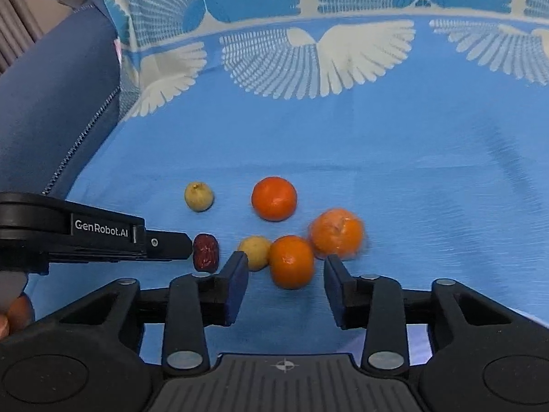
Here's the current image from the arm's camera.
Q: Moving your eyes downward from the top of the picture, which do you hit first: the orange located at (292,261) or the yellow-green fruit located at (199,195)?
1: the yellow-green fruit 2: the orange
A: 1
Q: If a tool sweeps the yellow-green fruit located at (199,195) leftward in the camera image, does the yellow-green fruit located at (199,195) get closer to the orange located at (292,261)?
1: no 2: yes
A: 1
Q: Taking error as where the robot ended minus where it should be, in image x increasing rightward: if it should be at the yellow-green fruit located at (199,195) but ended at the orange located at (292,261), is the error negative or positive?
1: negative 2: positive
A: 2
Q: If a curtain were drawn across the photo starting from the right edge, would the dark blue cushion located at (34,112) be hidden before the centre is?
1: no 2: yes
A: 1
Q: Splitting the image down the middle and listing items per half, on which half's list, left or right, does the dark blue cushion located at (34,112) appear?
1: right 2: left
A: 2
Q: Reading the photo row by row from the bottom, which of the orange located at (292,261) or the yellow-green fruit located at (199,195) would you reach first?
1: the orange 2: the yellow-green fruit
A: 1
